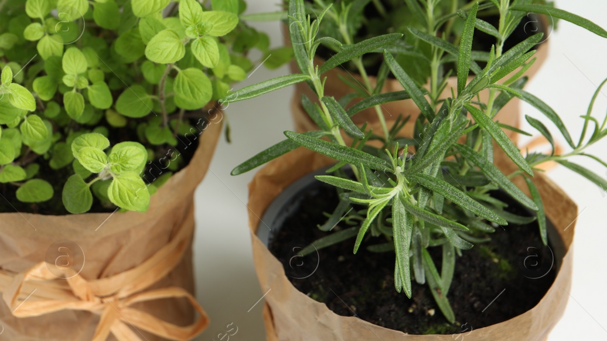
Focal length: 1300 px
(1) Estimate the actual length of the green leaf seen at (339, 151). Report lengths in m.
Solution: 0.037 m
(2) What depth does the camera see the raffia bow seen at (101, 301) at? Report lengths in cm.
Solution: 49.4 cm
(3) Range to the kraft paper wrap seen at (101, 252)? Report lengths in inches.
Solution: 19.1 in
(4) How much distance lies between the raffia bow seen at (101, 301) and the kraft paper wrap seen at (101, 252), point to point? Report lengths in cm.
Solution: 2.2 cm
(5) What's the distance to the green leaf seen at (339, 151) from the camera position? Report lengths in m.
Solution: 0.428 m
